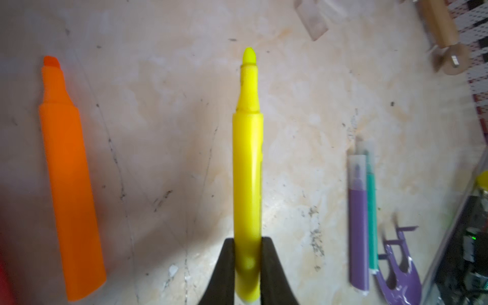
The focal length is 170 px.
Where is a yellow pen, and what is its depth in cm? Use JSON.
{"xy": [248, 117], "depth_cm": 7.4}
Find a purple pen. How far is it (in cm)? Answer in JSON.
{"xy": [356, 161], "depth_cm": 18.7}
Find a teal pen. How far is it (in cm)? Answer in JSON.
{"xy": [365, 148], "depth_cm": 19.6}
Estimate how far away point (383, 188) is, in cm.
21.8
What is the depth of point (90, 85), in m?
0.103
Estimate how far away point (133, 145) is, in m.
0.110
